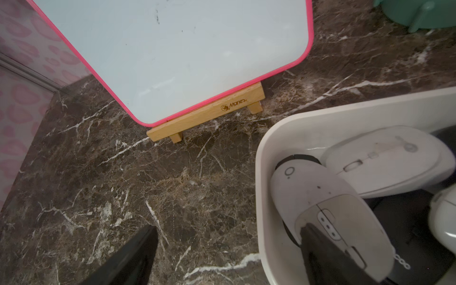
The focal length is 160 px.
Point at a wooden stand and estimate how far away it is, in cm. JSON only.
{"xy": [247, 97], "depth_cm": 21.5}
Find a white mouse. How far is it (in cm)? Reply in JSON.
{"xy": [314, 197], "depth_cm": 13.5}
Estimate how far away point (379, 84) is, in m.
0.212
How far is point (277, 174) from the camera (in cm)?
17.5
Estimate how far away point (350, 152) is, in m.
0.176
